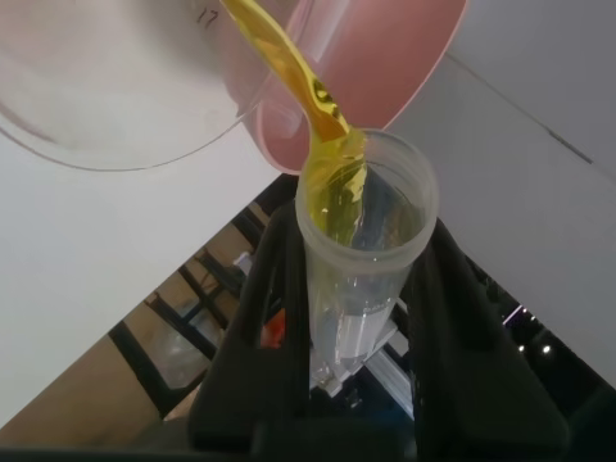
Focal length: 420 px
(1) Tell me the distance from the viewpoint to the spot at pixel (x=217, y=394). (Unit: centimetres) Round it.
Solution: Roughly 7 centimetres from the viewpoint.
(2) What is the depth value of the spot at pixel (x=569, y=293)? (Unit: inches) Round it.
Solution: It's about 18 inches away.
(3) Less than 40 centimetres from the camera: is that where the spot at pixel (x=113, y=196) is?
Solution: Yes
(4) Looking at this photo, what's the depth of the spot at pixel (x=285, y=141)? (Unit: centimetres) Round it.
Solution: I'd say 23 centimetres.
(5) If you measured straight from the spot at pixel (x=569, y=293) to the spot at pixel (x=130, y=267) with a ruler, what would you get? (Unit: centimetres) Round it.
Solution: Approximately 46 centimetres.
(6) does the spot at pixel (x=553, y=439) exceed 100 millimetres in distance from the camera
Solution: No
